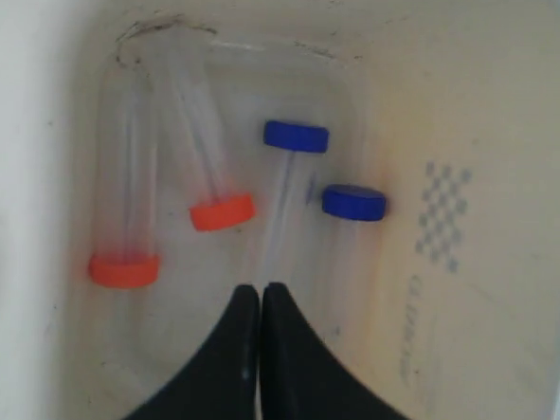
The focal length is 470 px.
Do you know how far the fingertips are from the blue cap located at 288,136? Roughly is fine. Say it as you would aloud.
fifteen centimetres

